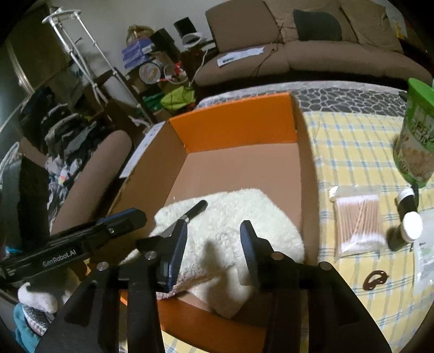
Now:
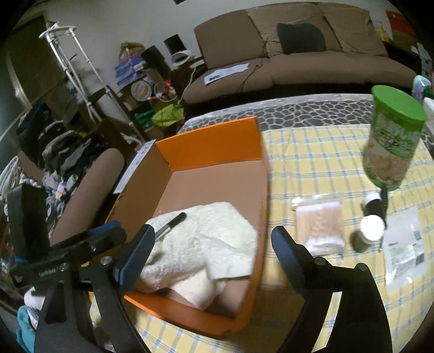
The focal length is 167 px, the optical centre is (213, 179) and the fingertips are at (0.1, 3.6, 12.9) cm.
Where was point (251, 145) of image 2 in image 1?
[282, 125]
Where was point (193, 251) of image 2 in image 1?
[221, 248]
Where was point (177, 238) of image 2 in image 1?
[198, 232]
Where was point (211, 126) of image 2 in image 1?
[236, 102]
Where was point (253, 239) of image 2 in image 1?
[293, 235]
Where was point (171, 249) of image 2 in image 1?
[192, 246]
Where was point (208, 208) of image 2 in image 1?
[235, 196]
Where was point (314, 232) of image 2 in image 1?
[357, 227]
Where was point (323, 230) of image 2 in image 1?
[365, 226]
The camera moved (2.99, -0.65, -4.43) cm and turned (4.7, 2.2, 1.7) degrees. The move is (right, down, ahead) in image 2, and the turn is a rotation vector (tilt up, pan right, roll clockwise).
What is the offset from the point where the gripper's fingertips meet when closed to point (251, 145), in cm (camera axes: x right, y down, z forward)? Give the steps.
Match in image 1: (282, 125)
Lens distortion: too large to triangulate
Depth ≈ 29.6 cm
Right of the camera ≈ 7.0 cm
Down from the camera ≈ -6.3 cm
Offset = (right, down, depth) − fingertips = (7.0, -6.3, 29.6) − (0.1, 3.6, 12.9) = (6.9, -9.9, 16.7) cm
Would the fingertips close on that exact spot? no
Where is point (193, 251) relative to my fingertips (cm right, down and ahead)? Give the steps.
Match in image 1: (221, 248)
Lens distortion: too large to triangulate
Depth ≈ 19.7 cm
Right of the camera ≈ -2.5 cm
Down from the camera ≈ 9.0 cm
Offset = (right, down, depth) − fingertips = (-2.5, 9.0, 19.7) − (0.1, 3.6, 12.9) = (-2.6, 5.4, 6.8) cm
Would the fingertips close on that exact spot? no
